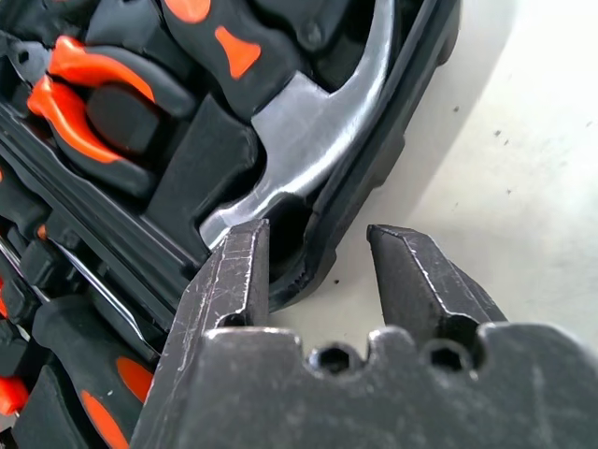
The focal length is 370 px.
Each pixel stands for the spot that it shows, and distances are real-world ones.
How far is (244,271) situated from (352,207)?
0.151 ft

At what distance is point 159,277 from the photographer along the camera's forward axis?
0.137 meters

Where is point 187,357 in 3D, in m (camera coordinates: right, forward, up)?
(-0.018, 0.061, -0.022)

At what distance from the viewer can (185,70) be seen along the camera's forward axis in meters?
0.136

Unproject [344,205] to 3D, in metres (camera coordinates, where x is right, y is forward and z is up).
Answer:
(0.014, 0.104, 0.005)

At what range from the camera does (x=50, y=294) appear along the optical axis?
0.169 meters

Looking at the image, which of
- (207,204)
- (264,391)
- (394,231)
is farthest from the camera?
(207,204)

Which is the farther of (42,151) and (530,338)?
(42,151)

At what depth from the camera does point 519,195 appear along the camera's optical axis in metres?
0.109

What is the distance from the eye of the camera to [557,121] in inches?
4.20

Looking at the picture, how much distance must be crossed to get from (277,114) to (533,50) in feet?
0.263

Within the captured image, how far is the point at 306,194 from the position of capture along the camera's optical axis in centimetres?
11.2

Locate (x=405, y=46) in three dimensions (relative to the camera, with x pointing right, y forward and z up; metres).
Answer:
(0.029, 0.096, 0.047)

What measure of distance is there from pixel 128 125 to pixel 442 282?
0.131 meters

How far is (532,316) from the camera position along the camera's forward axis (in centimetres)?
10.2

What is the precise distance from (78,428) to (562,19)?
0.709ft

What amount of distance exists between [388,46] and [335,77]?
0.018 m

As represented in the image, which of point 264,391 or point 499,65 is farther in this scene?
point 499,65

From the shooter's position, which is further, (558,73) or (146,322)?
(146,322)

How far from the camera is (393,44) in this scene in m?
0.099

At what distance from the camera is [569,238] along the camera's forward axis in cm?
10.2

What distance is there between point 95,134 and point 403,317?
146 mm

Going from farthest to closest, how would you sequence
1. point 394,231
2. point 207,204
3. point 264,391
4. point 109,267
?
point 109,267 > point 207,204 > point 394,231 > point 264,391
